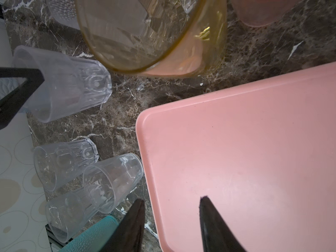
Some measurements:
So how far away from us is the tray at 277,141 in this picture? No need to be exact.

Approximately 16 cm

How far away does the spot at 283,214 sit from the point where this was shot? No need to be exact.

Approximately 17 cm

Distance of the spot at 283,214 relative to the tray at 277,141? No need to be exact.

Approximately 9 cm

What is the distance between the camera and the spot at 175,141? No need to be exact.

Approximately 22 cm

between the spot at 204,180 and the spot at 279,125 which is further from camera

The spot at 204,180

